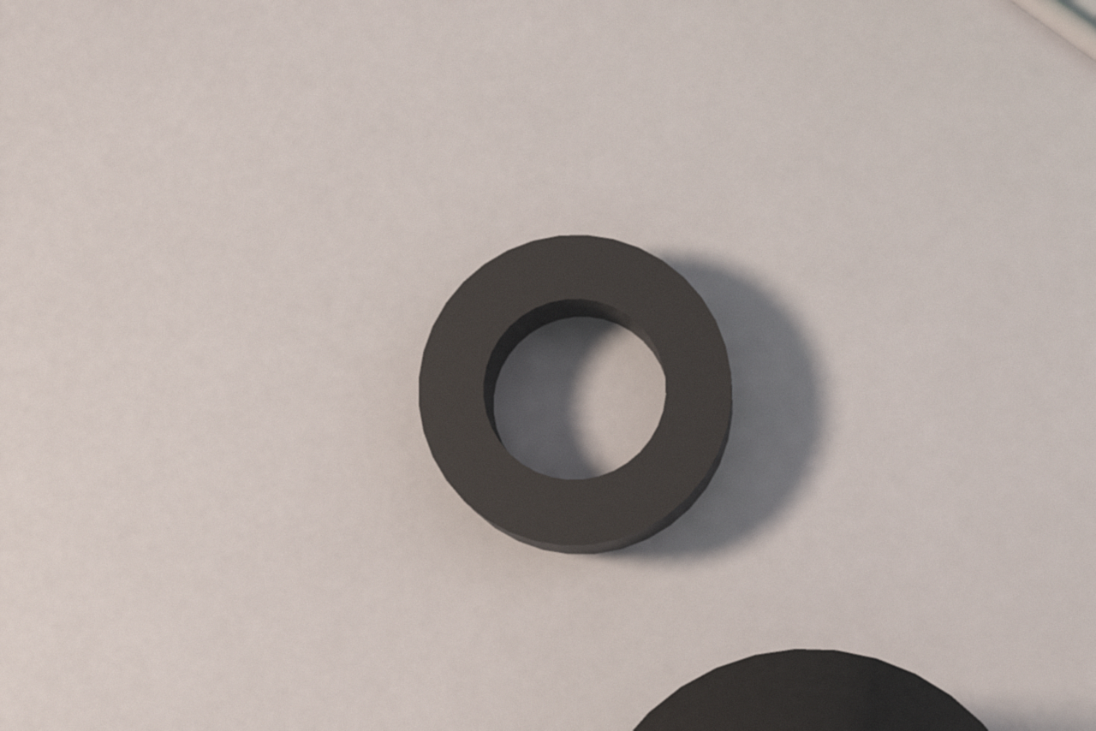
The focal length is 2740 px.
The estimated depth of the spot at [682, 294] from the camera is 48.0 cm.
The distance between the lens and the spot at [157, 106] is 51.2 cm.
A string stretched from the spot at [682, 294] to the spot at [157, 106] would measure 10.8 cm.
